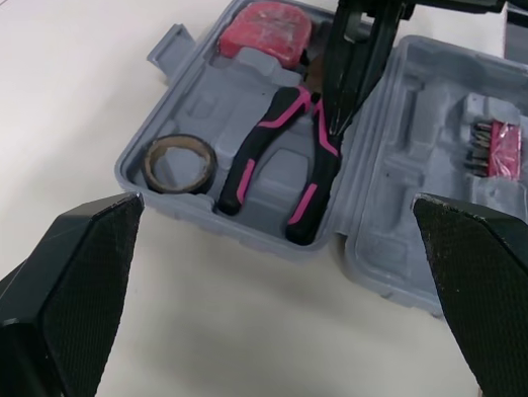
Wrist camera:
For someone looking through this camera's viewfinder, is the black tape roll on their left or right?
(1) right (2) left
-> (2) left
Does dragging the black tape roll rightward take it away from the middle of the image?
(1) yes (2) no
-> (2) no
